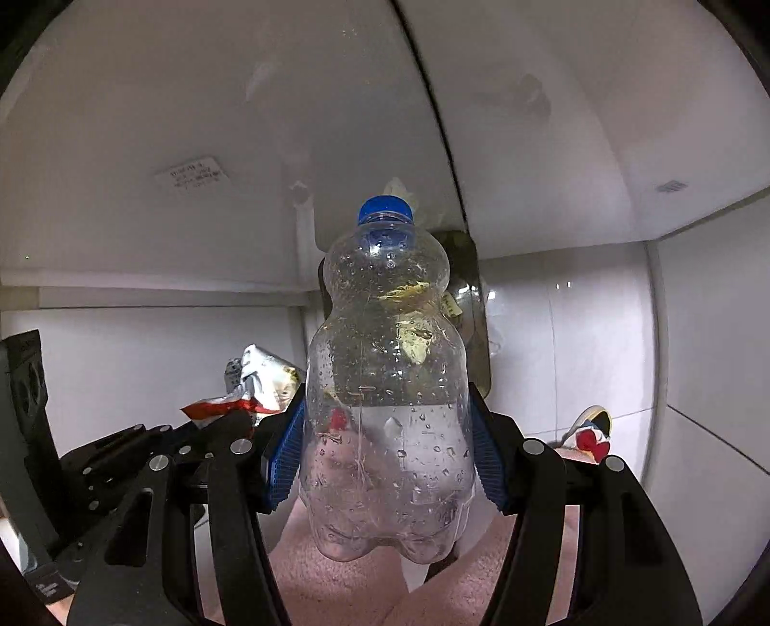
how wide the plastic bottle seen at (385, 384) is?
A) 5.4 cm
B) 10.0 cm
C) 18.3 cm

A

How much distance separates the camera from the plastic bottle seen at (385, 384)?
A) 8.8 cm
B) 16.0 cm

A

